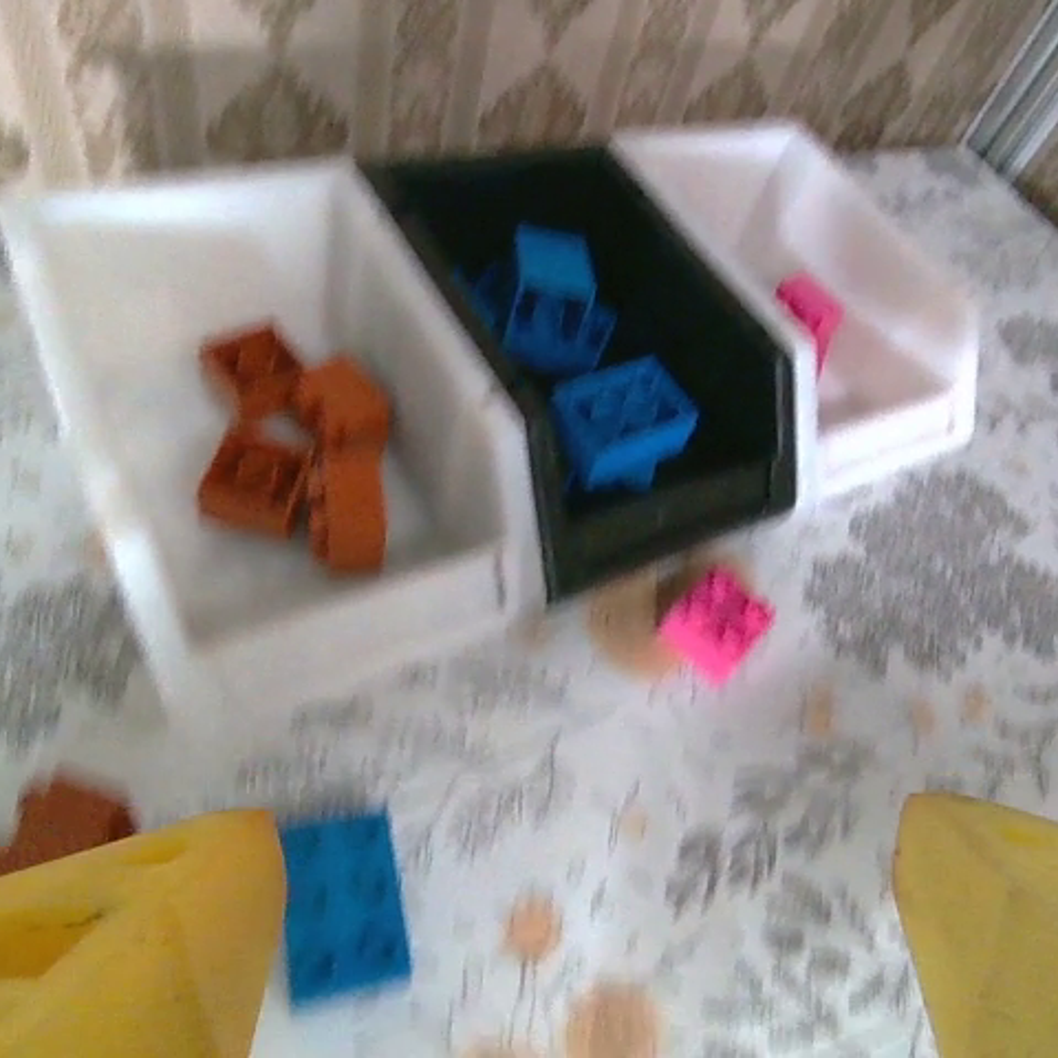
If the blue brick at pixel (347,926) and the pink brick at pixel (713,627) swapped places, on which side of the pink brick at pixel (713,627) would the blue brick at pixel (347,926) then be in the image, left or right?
Right
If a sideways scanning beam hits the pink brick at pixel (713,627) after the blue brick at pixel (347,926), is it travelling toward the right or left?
Right
